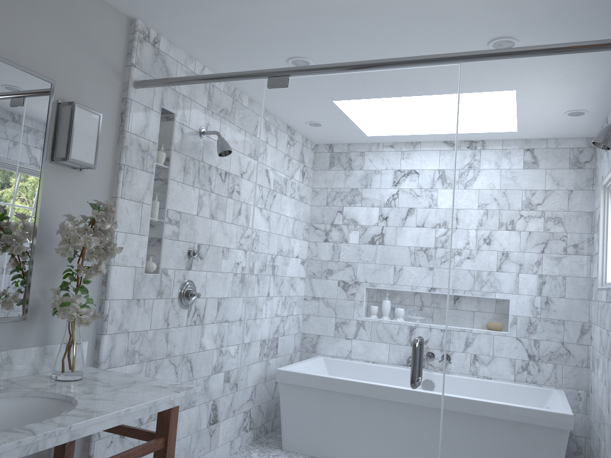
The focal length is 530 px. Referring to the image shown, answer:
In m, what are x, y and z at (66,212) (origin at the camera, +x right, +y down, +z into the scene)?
(-1.03, -0.07, 2.29)

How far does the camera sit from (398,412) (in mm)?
4763

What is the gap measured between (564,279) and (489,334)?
1091 mm

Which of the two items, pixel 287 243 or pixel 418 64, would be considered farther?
pixel 287 243

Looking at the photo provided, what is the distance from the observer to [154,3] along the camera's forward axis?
2429 mm

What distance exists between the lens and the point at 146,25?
8.70 ft

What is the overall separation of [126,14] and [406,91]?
14.5 feet

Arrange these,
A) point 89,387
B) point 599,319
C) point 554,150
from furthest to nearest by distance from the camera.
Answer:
point 554,150, point 599,319, point 89,387

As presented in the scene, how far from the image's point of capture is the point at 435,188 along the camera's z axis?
6.69 m

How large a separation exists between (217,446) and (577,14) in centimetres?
441

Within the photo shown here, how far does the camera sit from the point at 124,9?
251cm

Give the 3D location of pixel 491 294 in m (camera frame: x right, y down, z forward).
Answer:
(2.07, 0.73, 5.90)

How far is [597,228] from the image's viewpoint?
5971 mm

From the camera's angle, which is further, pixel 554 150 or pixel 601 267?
pixel 554 150

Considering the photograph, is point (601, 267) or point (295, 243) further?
point (295, 243)

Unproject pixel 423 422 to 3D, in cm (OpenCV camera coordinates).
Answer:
(105, 172, 469)

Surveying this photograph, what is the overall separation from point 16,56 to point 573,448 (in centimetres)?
562

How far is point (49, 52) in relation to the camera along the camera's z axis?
7.14 feet

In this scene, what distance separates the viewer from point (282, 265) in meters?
6.25

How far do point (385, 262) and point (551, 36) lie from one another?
4.08m

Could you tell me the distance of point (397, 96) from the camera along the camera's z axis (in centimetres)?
647

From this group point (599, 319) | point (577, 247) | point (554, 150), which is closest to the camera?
point (599, 319)

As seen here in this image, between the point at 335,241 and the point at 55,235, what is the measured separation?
4642 millimetres
